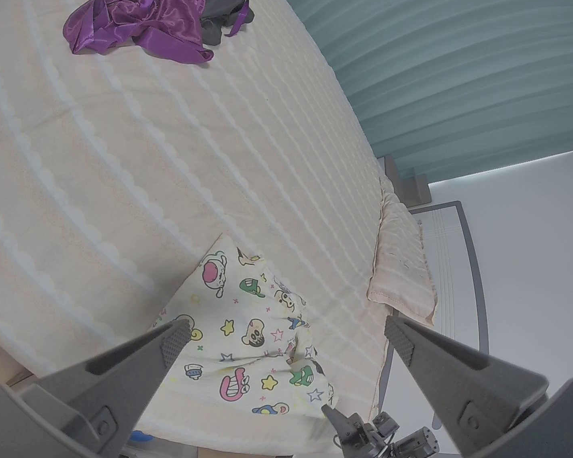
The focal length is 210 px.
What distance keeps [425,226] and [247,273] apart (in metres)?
1.33

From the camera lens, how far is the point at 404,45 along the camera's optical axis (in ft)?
2.86

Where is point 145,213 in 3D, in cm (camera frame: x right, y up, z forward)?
(-18.0, 1.8, 23.5)

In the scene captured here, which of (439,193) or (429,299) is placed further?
(439,193)

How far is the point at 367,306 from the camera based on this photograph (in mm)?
710

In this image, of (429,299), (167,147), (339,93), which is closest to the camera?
(167,147)

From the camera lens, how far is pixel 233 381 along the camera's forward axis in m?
0.24

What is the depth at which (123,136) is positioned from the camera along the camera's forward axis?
8.55 inches

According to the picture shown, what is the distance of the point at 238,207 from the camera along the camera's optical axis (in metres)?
0.35

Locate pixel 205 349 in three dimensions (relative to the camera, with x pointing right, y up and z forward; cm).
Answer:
(-10.3, -15.5, 23.4)

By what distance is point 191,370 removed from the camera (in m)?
0.23

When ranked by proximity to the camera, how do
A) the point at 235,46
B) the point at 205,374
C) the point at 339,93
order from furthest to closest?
the point at 339,93 > the point at 235,46 > the point at 205,374

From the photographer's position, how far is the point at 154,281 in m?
0.23

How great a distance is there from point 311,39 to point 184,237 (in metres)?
1.17

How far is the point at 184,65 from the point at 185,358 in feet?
1.55

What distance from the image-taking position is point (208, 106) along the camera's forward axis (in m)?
0.33

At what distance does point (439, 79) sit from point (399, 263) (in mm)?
1182

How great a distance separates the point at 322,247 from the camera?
535mm

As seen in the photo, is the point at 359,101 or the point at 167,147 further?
the point at 359,101

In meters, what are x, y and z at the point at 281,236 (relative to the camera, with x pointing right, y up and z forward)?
(-0.010, -0.015, 0.425)

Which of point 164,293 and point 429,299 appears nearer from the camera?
point 164,293

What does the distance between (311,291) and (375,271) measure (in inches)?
17.38

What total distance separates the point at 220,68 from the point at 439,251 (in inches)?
52.30
